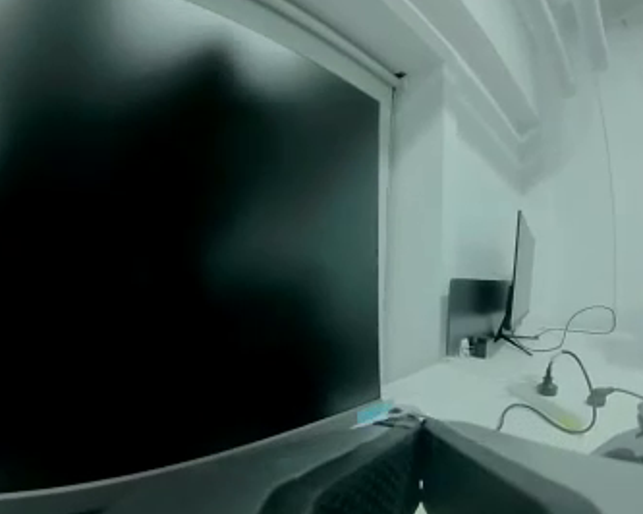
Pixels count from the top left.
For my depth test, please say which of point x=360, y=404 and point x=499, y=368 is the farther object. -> point x=499, y=368
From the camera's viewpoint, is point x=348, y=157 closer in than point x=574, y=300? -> yep
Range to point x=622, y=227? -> 0.960 meters
